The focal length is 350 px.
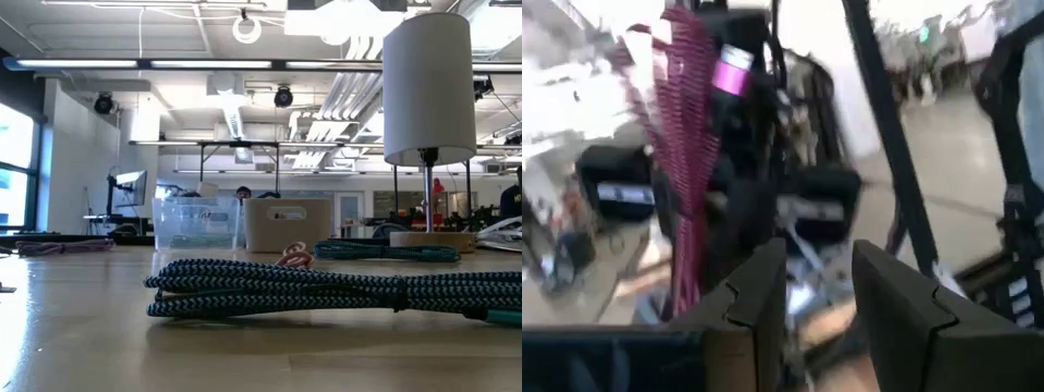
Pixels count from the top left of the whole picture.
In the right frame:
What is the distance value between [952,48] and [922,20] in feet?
1.941

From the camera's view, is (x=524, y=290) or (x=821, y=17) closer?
(x=524, y=290)

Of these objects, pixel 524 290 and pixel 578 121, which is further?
pixel 578 121

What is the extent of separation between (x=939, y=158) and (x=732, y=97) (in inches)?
182.28

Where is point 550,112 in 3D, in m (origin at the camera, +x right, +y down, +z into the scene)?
(-2.792, -1.001, 4.287)

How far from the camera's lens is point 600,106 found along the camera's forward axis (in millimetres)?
4417

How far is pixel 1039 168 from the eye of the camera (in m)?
2.442

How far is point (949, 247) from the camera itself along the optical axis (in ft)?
8.700

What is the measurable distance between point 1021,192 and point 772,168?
719mm

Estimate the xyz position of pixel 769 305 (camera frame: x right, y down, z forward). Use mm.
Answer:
(-3, 21, 69)

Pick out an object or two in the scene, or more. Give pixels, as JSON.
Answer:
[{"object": "red cable", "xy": [692, 130]}]

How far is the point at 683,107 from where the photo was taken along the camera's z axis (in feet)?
0.687

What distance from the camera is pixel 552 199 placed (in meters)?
4.438

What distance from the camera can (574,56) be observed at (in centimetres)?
419.3

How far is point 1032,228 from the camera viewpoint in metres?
0.754

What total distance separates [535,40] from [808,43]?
314.9 centimetres

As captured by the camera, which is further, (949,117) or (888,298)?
(949,117)

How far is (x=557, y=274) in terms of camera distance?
432.0 cm
